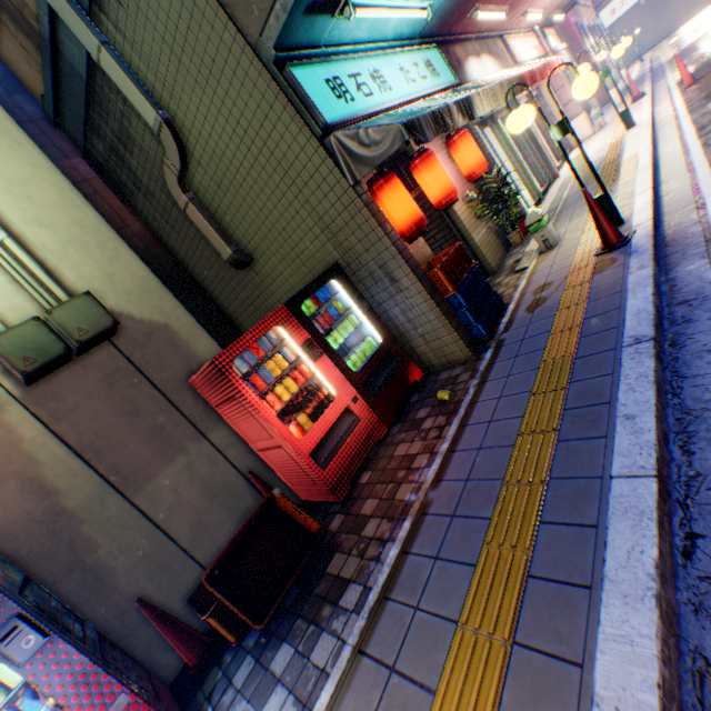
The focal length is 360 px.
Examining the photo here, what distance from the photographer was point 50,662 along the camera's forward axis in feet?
7.55

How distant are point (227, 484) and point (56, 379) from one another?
202 cm

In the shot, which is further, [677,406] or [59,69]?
[59,69]

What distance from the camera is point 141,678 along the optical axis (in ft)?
9.27

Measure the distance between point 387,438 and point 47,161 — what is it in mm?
5016

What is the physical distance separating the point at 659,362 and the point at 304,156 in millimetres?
4133

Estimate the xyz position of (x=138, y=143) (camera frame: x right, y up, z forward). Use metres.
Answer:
(-3.48, 3.39, 5.70)

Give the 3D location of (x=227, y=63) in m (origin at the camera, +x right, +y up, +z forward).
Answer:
(-1.47, 3.35, 4.09)

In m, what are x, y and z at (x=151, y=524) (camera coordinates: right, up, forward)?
(-2.06, -1.71, 3.59)

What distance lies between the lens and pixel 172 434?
3928mm

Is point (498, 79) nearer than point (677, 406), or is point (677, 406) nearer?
point (677, 406)

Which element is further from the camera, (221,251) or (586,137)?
(586,137)

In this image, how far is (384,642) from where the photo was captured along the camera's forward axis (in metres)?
2.26

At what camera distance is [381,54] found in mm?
5219

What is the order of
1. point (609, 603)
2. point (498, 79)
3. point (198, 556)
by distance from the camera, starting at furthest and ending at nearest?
1. point (498, 79)
2. point (198, 556)
3. point (609, 603)

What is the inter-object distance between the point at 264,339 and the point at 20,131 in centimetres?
345

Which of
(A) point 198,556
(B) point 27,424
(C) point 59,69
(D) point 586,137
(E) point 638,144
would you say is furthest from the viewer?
(D) point 586,137

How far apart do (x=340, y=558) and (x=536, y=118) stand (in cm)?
1447

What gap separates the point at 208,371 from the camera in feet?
12.1

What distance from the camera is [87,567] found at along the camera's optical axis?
322cm

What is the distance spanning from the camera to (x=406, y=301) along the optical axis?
15.7ft

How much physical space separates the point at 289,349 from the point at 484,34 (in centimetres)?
970

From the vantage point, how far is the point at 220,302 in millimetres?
7285
